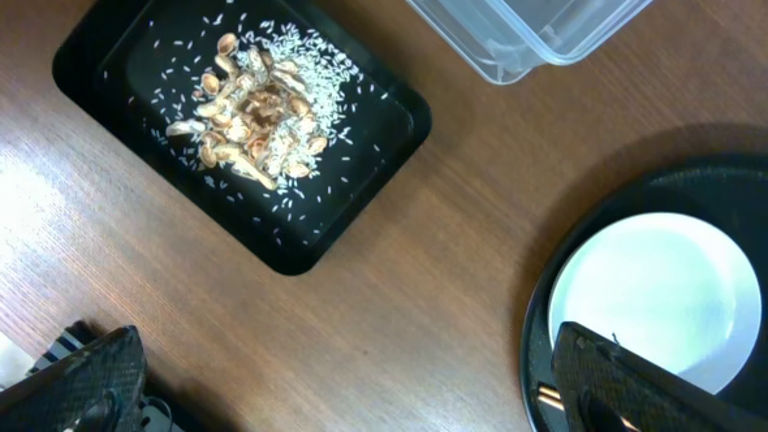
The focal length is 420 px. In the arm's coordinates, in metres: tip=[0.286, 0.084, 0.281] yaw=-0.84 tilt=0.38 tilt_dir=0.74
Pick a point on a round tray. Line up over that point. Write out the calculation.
Round tray: at (711, 189)
Where the gripper would land: (352, 212)
Error right in the image: about 0.323 m
Error up in the image: about 0.025 m
Image right, in the arm's axes = (cos(yaw), sin(yaw)) = (cos(-0.84), sin(-0.84)) = (0.667, -0.745)
Image up, in the arm's axes = (-sin(yaw), cos(yaw)) = (0.745, 0.667)
Move = error right * image right + error up * image up = 0.323 * (0.667, -0.745) + 0.025 * (0.745, 0.667) = (0.234, -0.224) m
New position = tip + move = (0.286, 0.084) + (0.234, -0.224) = (0.520, -0.140) m
Distance to move = sqrt(0.234^2 + (-0.224)^2) = 0.324 m
Lined up already (within 0.02 m)? 0.324 >= 0.02, so no
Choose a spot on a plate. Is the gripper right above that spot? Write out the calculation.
Plate: at (656, 284)
Where the gripper would land: (352, 212)
Error right in the image: about 0.280 m
Error up in the image: about -0.063 m
Image right, in the arm's axes = (cos(yaw), sin(yaw)) = (cos(-0.84), sin(-0.84)) = (0.667, -0.745)
Image up, in the arm's axes = (-sin(yaw), cos(yaw)) = (0.745, 0.667)
Move = error right * image right + error up * image up = 0.280 * (0.667, -0.745) + (-0.063) * (0.745, 0.667) = (0.140, -0.251) m
New position = tip + move = (0.286, 0.084) + (0.140, -0.251) = (0.426, -0.167) m
Distance to move = sqrt(0.140^2 + (-0.251)^2) = 0.287 m
Lined up (within 0.02 m)? 0.287 >= 0.02, so no
